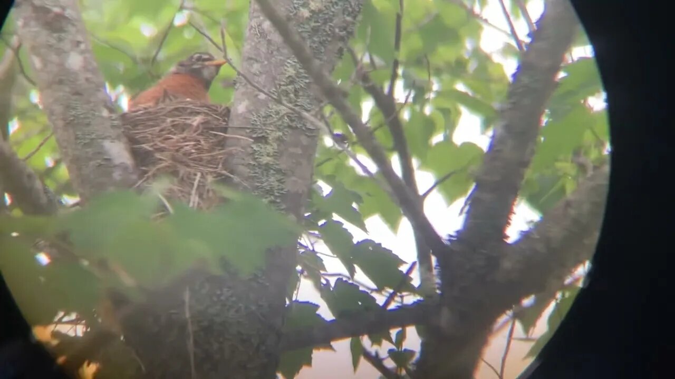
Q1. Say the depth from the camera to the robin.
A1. about 40.4 inches

